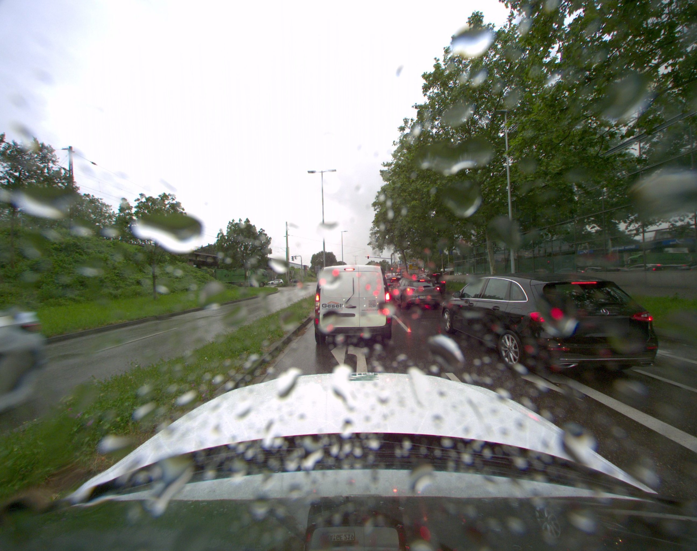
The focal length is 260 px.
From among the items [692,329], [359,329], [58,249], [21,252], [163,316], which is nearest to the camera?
[359,329]

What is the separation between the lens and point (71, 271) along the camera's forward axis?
1867cm

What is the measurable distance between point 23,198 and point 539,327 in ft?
88.3

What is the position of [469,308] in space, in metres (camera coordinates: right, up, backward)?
(2.43, -0.71, -5.46)

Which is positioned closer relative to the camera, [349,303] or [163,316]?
[349,303]

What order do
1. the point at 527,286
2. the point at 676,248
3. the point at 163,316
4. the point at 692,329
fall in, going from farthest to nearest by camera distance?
the point at 676,248 > the point at 163,316 > the point at 692,329 > the point at 527,286

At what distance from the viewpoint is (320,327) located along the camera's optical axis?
18.2 feet

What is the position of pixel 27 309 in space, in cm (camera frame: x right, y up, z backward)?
(-458, -50, -367)

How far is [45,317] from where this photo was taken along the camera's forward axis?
3940 mm

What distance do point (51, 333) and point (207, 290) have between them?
1011 inches

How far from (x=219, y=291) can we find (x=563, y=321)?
28951 millimetres

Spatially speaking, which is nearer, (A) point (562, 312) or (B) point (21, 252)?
(A) point (562, 312)

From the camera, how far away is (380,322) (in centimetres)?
560

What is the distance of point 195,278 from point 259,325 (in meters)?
28.9

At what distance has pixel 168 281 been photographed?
25513mm

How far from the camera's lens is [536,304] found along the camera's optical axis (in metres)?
3.80

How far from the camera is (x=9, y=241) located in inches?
712

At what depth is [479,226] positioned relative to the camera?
17.9 metres

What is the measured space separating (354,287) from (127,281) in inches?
969

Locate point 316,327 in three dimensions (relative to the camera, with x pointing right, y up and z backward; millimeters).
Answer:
(-787, -1136, -5569)

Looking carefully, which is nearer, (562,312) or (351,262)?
(562,312)

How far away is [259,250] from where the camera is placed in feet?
105

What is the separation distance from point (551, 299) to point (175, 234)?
65.7 feet
